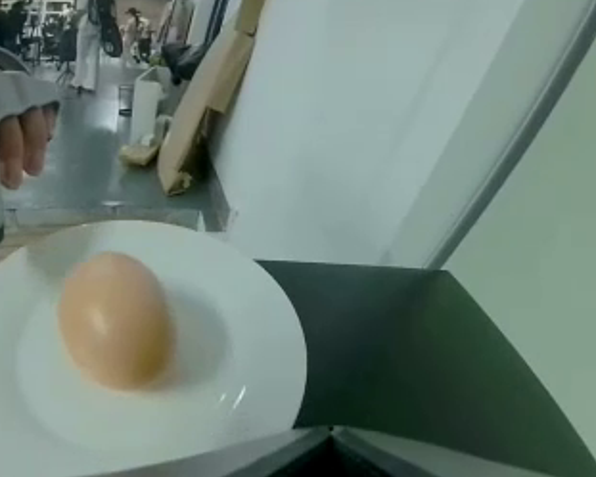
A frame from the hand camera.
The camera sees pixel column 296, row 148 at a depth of 88.4 cm.
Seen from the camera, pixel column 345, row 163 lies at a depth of 67.5 cm.
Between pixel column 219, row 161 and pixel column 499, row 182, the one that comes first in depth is pixel column 499, row 182.
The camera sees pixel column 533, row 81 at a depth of 38.4 cm.
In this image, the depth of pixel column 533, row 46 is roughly 34.2 cm.
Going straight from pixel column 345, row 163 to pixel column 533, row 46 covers 44.3 cm.
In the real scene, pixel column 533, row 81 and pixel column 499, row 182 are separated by 19.9 cm, point to point.
